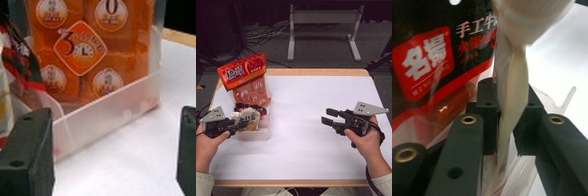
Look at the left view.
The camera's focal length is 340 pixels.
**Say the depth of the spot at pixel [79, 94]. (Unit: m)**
around 0.409 m

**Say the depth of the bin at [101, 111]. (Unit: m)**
around 0.355 m

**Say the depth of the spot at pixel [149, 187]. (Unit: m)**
around 0.304 m

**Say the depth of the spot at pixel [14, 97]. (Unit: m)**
around 0.360 m

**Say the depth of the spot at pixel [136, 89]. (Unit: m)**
around 0.373 m

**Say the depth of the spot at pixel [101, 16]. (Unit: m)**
around 0.378 m

